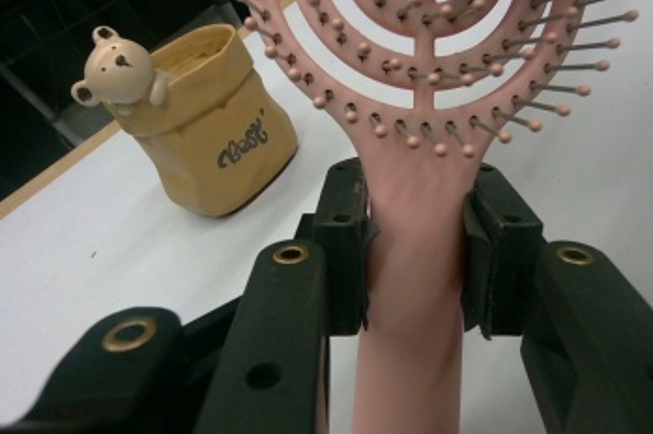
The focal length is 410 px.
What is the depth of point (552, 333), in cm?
7.2
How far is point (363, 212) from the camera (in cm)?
8.9
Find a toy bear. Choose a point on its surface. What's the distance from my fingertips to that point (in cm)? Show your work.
Where the fingertips would meet: pixel (420, 232), depth ≈ 11.2 cm
Toy bear: pixel (122, 81), depth ≈ 17.0 cm
Ahead = object depth - fingertip depth = 17.0 - 11.2 = 5.8 cm
Right of the fingertips ≈ -12.0 cm
Down from the fingertips ≈ -6.1 cm
Distance = √(ahead² + right² + down²) = √(5.8² + (-12.0)² + (-6.1)²) = 14.7 cm
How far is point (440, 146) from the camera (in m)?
0.089
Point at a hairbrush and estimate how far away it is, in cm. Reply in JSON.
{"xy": [420, 141], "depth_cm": 9.0}
